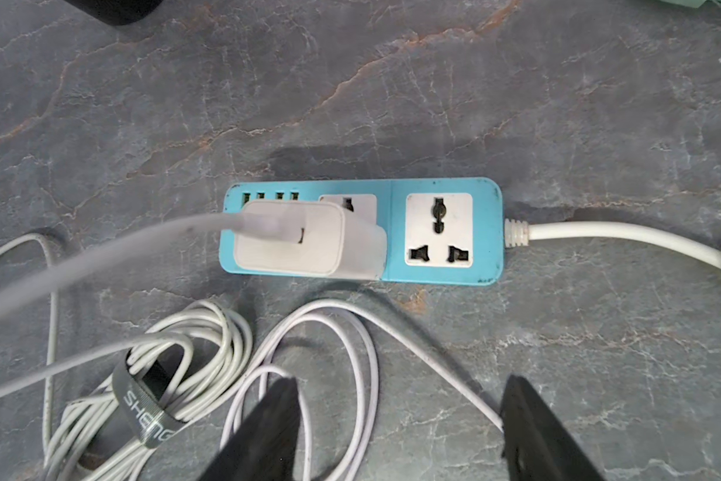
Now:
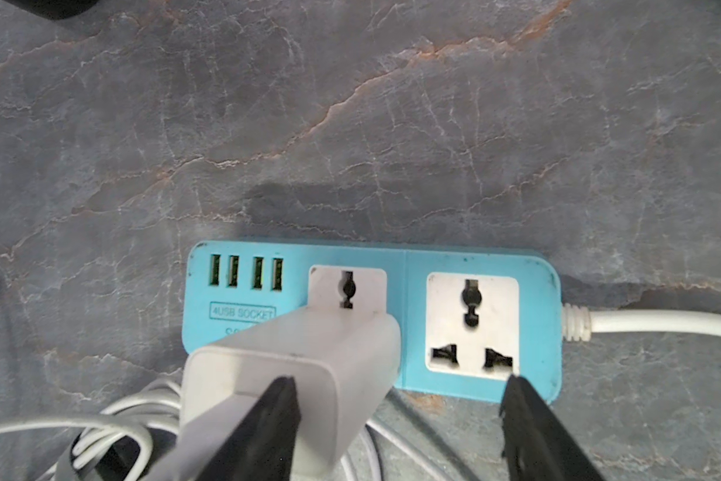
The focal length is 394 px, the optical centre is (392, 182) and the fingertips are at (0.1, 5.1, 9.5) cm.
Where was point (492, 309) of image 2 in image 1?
[453, 217]
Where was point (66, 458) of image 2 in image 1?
[121, 367]
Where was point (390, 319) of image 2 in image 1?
[379, 228]
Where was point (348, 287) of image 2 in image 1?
[348, 207]
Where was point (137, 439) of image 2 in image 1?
[182, 345]
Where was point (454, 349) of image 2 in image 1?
[426, 249]
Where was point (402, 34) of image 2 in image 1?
[394, 28]
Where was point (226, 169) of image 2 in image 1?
[255, 136]
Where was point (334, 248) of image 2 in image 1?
[337, 182]
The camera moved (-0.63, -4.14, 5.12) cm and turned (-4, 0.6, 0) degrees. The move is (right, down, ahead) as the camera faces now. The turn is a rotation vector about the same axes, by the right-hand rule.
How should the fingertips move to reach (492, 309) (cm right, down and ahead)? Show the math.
Match in image 1: (453, 217)
Lens distortion: small
With the camera's turn undone = (453, 217) rotated by (4, -0.6, 0) degrees = (449, 189)
Disparity in y = 189 - 309 = -120 px
Pixels from centre = 189 - 182 = 7 px
Depth = (focal length · move down - pixels from centre · move ahead) / disparity = (394 · (-4.14) - 7 · 5.12) / (-120) = (-1631.16 - 35.84) / (-120) = -1667 / (-120) = 13.9 cm
Right of the camera ≈ 3.5 cm
Down from the camera ≈ 4.2 cm
Offset = (right, down, depth) - fingertips = (3.5, 4.2, 13.9) - (0.1, 5.1, 9.5) = (3.4, -0.9, 4.4) cm
Between the fingers? no
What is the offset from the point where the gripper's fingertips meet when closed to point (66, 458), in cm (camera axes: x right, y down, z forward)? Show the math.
Match in image 1: (121, 367)
Lens distortion: small
With the camera's turn undone = (121, 367) rotated by (4, -0.6, 0) degrees = (123, 336)
Disparity in y = 336 - 458 = -122 px
Pixels from centre = 336 - 182 = 154 px
Depth = (focal length · move down - pixels from centre · move ahead) / disparity = (394 · (-4.14) - 154 · 5.12) / (-122) = (-1631.16 - 788.48) / (-122) = -2419.64 / (-122) = 19.8 cm
Right of the camera ≈ -16.5 cm
Down from the camera ≈ 13.0 cm
Offset = (right, down, depth) - fingertips = (-16.5, 13.0, 19.8) - (0.1, 5.1, 9.5) = (-16.6, 7.9, 10.3) cm
Between the fingers? no
